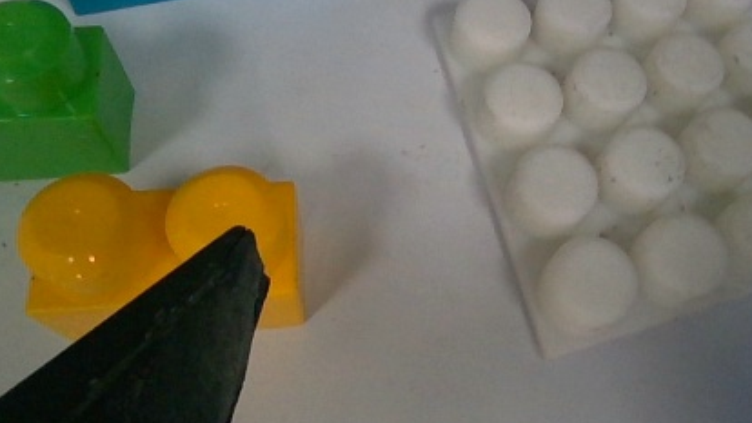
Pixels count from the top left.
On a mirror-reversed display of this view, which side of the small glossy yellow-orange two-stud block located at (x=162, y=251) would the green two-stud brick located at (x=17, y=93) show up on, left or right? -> Right
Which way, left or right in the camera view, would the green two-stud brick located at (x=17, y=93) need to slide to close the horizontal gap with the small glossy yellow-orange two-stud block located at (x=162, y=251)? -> Right
